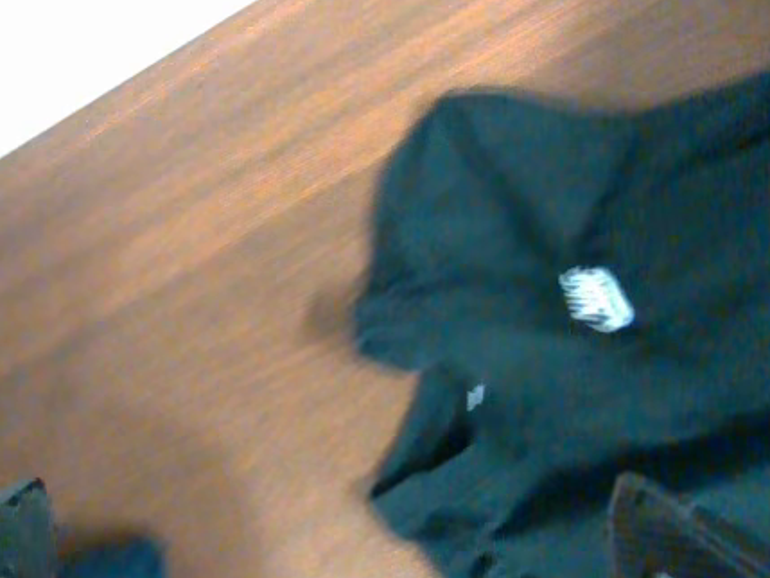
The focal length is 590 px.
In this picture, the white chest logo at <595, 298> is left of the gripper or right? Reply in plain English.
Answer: To line up with the white chest logo at <595, 298>, the gripper must shift right.
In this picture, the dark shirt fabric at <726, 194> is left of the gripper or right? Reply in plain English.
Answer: To line up with the dark shirt fabric at <726, 194>, the gripper must shift right.
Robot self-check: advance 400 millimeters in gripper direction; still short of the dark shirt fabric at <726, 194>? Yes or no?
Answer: no
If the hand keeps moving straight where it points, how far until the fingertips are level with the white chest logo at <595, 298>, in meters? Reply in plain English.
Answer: Measured along the approach axis, the fingertips are short of the white chest logo at <595, 298> by 0.21 meters.
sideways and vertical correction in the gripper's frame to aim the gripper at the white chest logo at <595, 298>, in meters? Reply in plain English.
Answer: The sideways and vertical offset from the gripper's axis to the white chest logo at <595, 298> is 0.14 meters right and 0.06 meters down.
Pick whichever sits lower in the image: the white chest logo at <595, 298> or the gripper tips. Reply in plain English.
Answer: The gripper tips are lower in the image.
